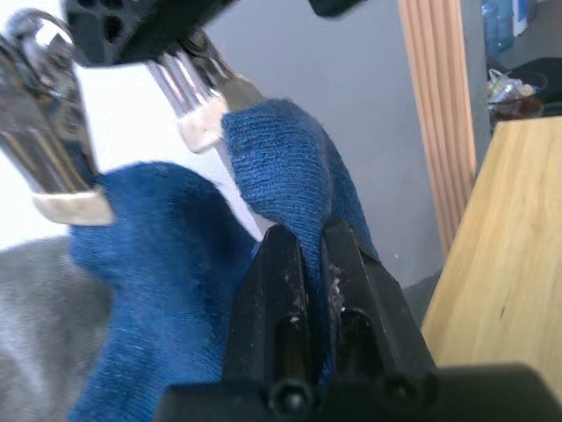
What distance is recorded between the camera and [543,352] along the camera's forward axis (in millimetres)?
185

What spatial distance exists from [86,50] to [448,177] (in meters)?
0.325

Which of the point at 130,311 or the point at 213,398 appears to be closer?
the point at 213,398

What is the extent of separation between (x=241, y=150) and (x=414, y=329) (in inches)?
2.20

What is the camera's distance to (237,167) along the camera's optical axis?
0.089 m

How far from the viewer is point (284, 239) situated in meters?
0.081

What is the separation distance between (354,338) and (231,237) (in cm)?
5.4

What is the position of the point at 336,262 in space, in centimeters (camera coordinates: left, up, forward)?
(-1.1, -1.1, 7.2)

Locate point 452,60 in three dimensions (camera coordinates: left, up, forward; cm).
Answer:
(-13.8, 12.1, 28.2)

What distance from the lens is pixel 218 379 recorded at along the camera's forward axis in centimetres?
8.5

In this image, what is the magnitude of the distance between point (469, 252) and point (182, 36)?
0.245 m

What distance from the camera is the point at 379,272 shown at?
7.4 cm

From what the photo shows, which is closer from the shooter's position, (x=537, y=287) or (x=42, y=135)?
(x=42, y=135)

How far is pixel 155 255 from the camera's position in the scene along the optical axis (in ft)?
0.291

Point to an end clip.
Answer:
[198,109]

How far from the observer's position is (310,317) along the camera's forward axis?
0.072m

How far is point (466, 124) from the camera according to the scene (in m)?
0.306

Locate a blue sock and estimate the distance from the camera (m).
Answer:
(168, 291), 0.089 m
